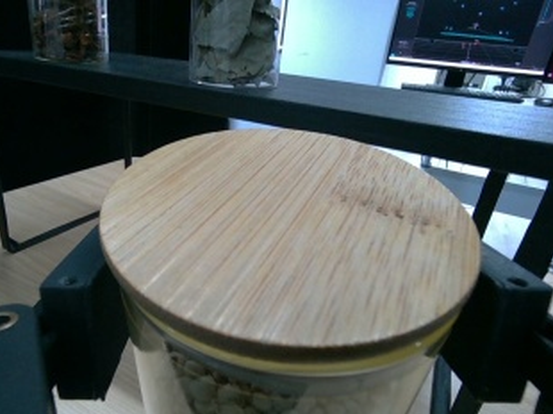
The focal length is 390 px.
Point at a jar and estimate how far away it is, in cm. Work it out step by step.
Location: (238, 25)
Endpoints: (191, 43), (280, 43)
Size in pixels = 280 - 191 = 89 px
Actual size ≈ 5.9 cm
Depth = focal length * actual size / size in pixels = 390 * 5.9 / 89 = 25.9 cm
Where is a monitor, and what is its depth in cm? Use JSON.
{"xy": [457, 36], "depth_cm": 160.1}
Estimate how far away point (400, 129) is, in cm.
19.7
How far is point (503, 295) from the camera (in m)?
0.066
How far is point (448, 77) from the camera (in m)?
1.721
